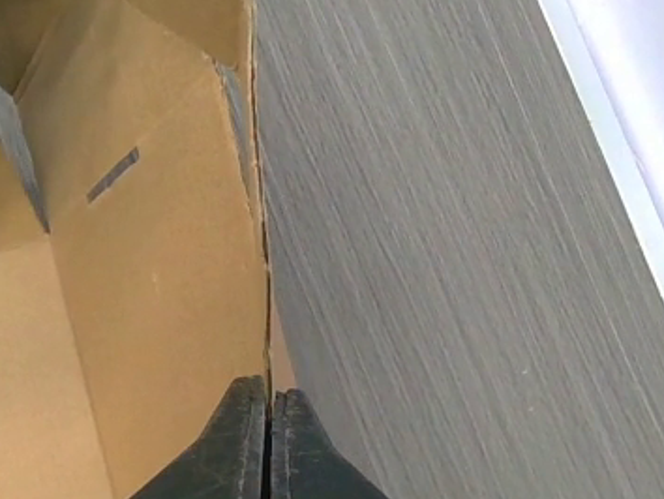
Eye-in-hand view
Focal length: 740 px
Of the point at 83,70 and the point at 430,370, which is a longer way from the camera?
the point at 430,370

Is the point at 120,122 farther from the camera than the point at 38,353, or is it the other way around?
the point at 38,353

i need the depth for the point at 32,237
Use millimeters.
approx. 343 millimetres

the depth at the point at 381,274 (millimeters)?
approx. 408 millimetres

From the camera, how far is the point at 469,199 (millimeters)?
approx. 435 millimetres

